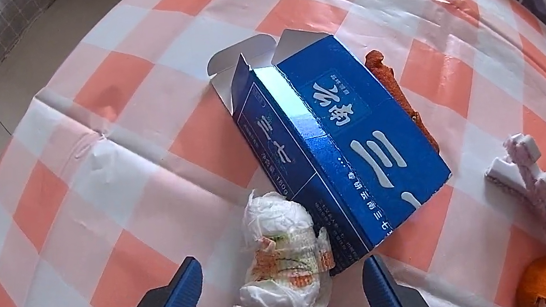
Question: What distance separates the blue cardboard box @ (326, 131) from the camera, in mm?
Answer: 132

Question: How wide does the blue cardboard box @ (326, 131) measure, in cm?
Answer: 7.6

